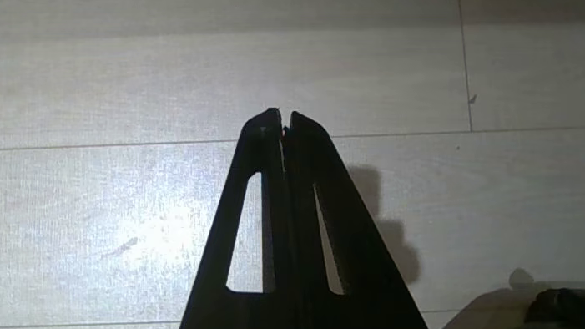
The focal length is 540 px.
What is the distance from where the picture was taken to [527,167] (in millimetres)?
637

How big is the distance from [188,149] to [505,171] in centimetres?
35.6

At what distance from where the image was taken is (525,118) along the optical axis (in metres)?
0.64

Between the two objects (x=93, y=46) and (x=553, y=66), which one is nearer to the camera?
(x=93, y=46)

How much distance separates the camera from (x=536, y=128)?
64.2 centimetres

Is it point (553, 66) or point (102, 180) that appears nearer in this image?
point (102, 180)

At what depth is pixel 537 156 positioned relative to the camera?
63.9cm

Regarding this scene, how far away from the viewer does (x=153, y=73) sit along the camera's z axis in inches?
23.84

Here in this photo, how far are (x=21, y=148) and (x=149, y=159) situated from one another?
14.7 centimetres

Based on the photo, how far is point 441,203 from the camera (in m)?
0.62

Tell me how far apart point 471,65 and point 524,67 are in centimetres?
6.0

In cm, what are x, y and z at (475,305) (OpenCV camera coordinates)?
(19.7, 15.2, 61.8)

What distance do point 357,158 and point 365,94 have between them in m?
0.07

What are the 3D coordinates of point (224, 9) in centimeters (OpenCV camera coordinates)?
(-8.0, -18.0, 61.9)

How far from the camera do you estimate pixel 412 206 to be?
62.1 cm

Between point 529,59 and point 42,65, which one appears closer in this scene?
point 42,65

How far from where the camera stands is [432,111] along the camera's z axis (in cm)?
63.2

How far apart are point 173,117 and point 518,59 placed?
15.70 inches

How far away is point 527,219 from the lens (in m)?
0.63

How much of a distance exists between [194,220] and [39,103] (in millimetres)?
222

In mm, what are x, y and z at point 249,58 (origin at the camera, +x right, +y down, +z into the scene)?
(-49, -122, 618)
